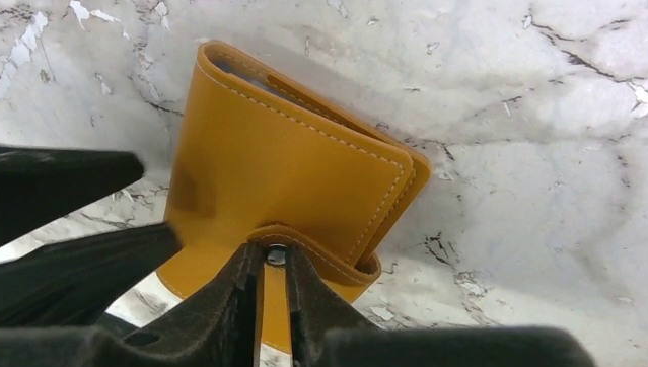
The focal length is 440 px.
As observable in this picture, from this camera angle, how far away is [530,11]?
107mm

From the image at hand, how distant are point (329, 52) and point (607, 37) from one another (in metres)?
0.067

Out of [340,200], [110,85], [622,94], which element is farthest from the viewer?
[110,85]

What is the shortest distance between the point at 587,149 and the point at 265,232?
0.311ft

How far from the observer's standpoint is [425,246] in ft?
0.493

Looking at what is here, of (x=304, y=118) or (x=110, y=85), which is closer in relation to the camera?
(x=304, y=118)

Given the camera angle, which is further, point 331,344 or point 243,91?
point 243,91

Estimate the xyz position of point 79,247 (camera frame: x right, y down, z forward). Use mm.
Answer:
(-64, 17, 110)

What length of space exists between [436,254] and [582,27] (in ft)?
0.255

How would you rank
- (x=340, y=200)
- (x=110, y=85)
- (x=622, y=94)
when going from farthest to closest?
(x=110, y=85) → (x=340, y=200) → (x=622, y=94)

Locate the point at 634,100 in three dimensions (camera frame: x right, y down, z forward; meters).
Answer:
(0.073, -0.019, 0.110)

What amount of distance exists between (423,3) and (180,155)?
0.088 meters

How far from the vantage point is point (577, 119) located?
0.116m

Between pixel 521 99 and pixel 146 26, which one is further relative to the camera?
pixel 146 26

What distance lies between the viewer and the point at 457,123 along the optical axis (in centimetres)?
12.6

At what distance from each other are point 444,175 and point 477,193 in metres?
0.011

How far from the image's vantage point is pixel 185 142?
142 millimetres

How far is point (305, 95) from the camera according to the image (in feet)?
0.441

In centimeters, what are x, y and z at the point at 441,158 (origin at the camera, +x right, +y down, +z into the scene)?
(3.4, -0.7, 13.3)

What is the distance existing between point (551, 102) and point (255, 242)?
0.308 feet

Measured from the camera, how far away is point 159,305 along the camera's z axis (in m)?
0.226

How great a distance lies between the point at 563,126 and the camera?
0.118 metres

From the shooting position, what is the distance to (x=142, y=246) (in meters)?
0.124
